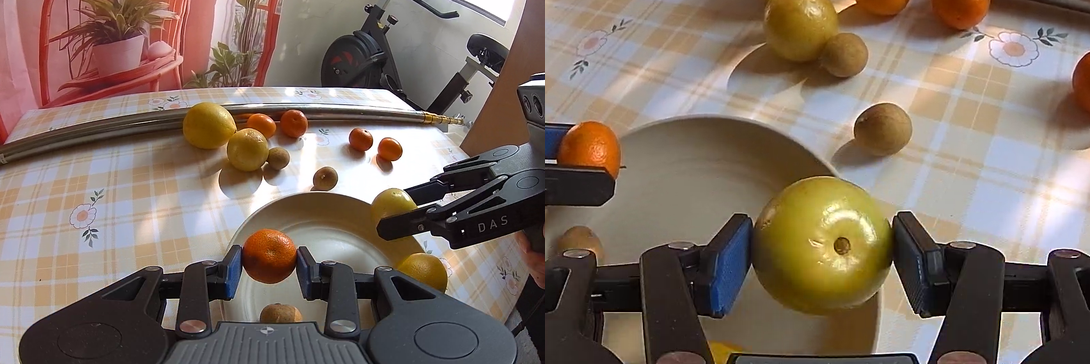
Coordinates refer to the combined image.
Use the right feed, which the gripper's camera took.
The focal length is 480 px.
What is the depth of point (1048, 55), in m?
0.27
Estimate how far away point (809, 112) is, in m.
0.27
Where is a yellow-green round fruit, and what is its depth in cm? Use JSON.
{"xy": [825, 243], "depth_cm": 12.3}
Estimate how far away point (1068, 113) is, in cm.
23.9
